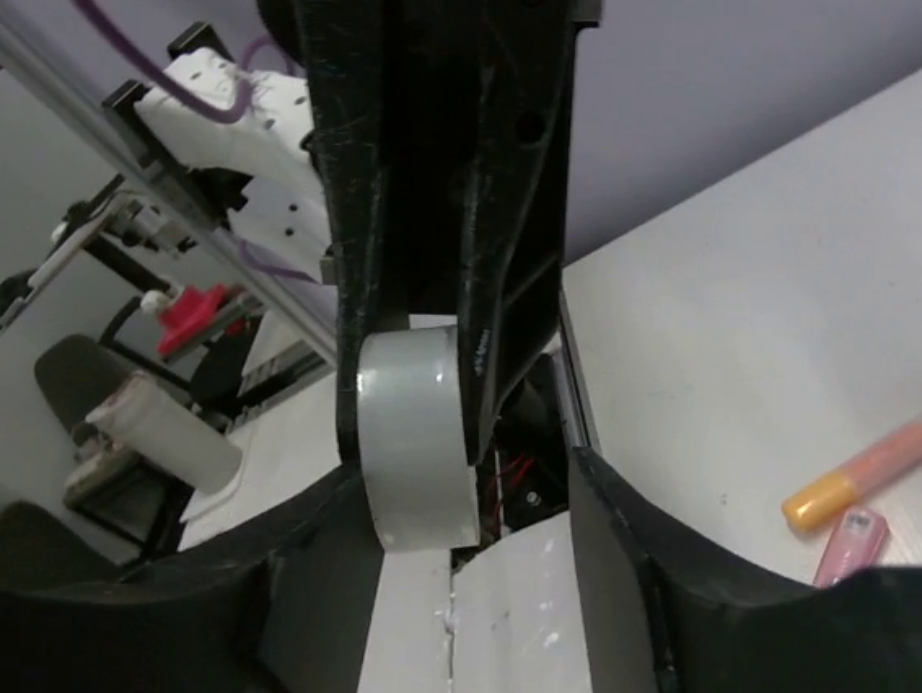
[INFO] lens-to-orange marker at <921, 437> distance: 39.9 cm
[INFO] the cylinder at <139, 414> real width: 8.1 cm
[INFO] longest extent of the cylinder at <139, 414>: 18.9 cm
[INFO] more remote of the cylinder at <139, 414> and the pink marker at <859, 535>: The cylinder
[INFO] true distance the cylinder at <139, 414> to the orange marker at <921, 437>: 84.6 cm
